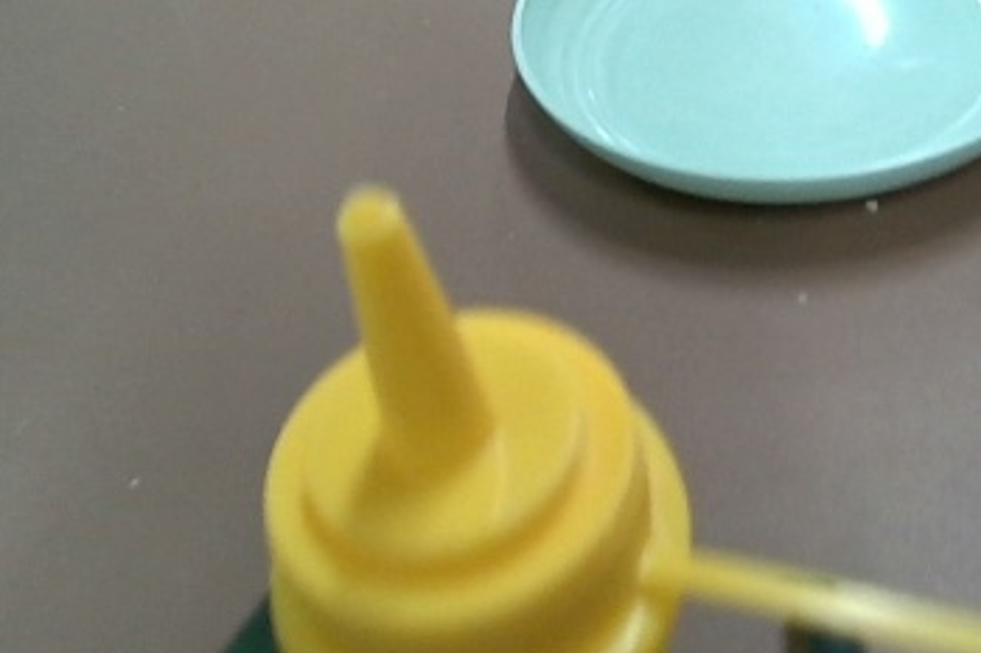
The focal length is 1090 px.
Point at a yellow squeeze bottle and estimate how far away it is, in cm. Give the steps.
Location: (472, 497)
Endpoints: (272, 596), (687, 515)
Size in pixels = √((687 - 272)² + (596 - 515)²) = 423 px
Actual size ≈ 4.1 cm
Depth = focal length · actual size / size in pixels = 1090 · 4.1 / 423 = 10.6 cm
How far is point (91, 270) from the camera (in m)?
0.36
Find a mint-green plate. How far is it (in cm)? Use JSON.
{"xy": [803, 26], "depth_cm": 38.8}
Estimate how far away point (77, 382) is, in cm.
32.5
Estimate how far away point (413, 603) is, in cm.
9.5
